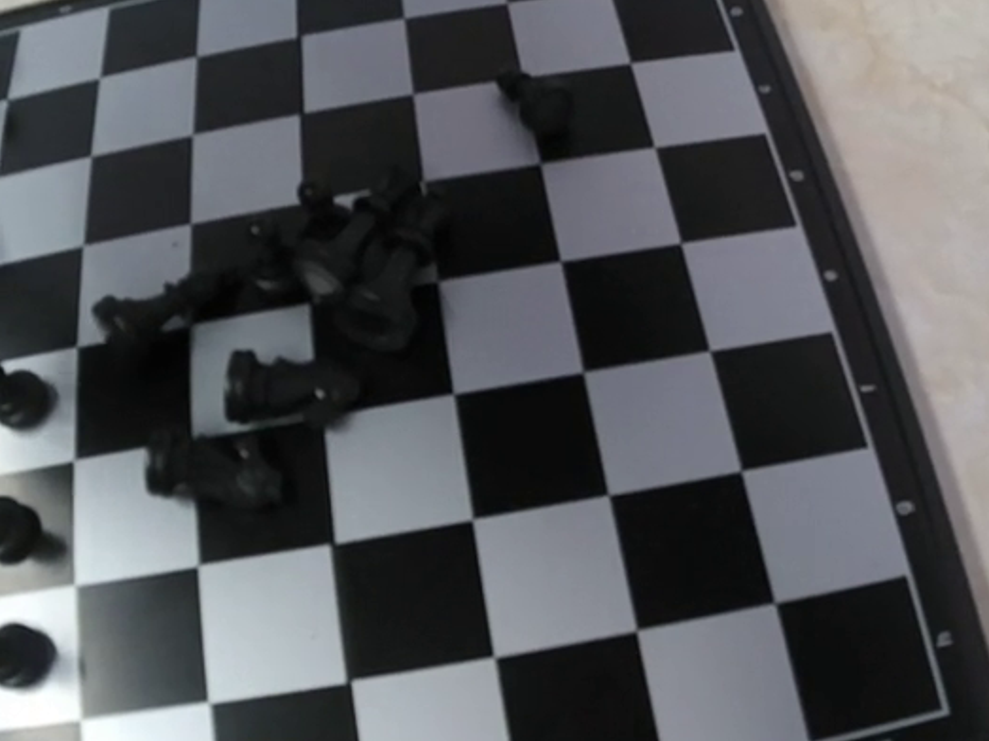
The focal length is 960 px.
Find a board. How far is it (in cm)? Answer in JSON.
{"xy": [641, 520], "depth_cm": 21.8}
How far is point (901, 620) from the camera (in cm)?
21.0
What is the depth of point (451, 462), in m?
0.223
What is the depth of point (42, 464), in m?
0.220
